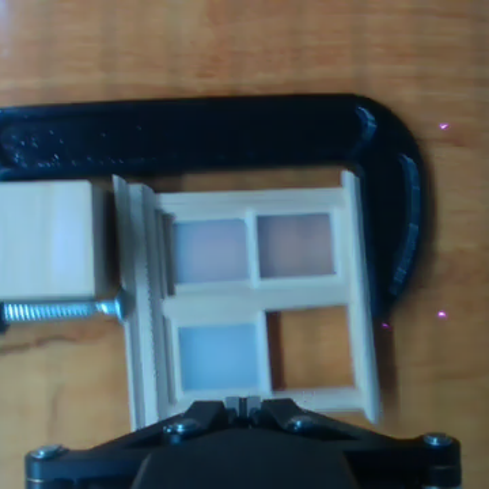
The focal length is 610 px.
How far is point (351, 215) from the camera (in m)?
0.377
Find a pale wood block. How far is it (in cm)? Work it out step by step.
Pixel: (44, 241)
Opposite edges: (47, 182), (47, 303)
Size in the image = 303 - 182 = 121 px
True size: about 6.5 cm
Distance = focal length * true size / size in the image = 610 * 6.5 / 121 = 32.8 cm
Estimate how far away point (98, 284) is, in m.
0.336
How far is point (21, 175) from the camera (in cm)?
37.0
